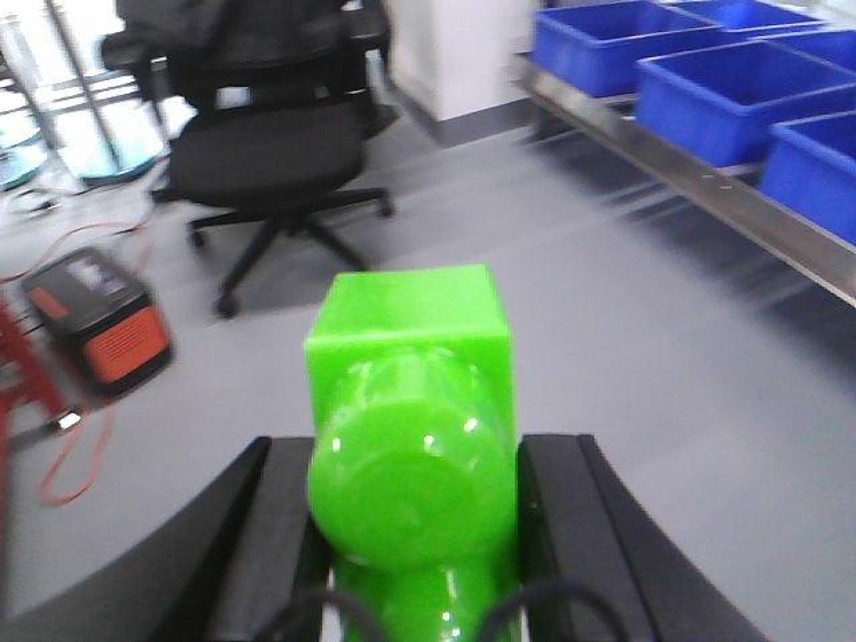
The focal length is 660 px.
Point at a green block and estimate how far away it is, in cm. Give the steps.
Location: (409, 356)
Opposite edges: (312, 456), (517, 452)
Size in pixels = sqrt((517 - 312)^2 + (456 - 452)^2) = 205 px
Actual size ≈ 3.1 cm
Distance from the camera = focal length * actual size / size in pixels = 660 * 3.1 / 205 = 10.0 cm
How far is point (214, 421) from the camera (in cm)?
154.5
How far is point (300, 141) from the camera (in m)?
1.70
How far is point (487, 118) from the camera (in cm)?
240.7
